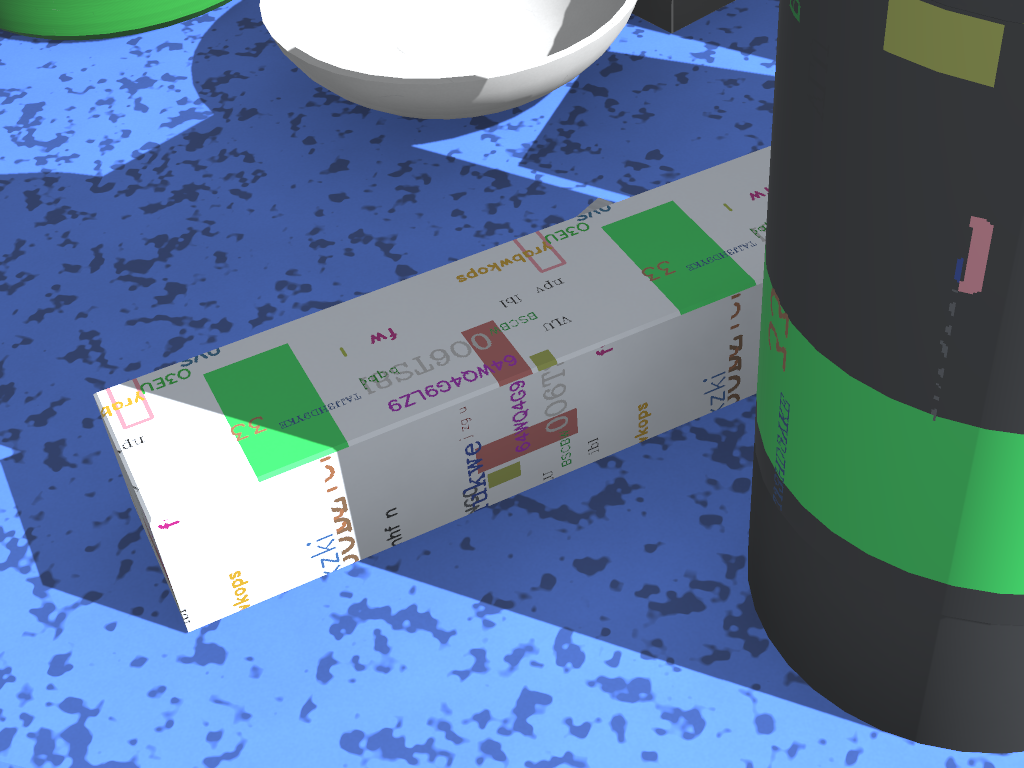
The box at (444,390) sits 315 millimetres from the camera.
Measured from the camera, the point at (644,241) is 348 millimetres away.
The distance from the camera to the point at (930,625) is 263 millimetres.
The point at (268,477) is at a depth of 301 millimetres.
Along the camera's viewing axis, the point at (968,153) is 198 millimetres out.
In camera coordinates, the point at (885,288) has a depth of 221 millimetres.
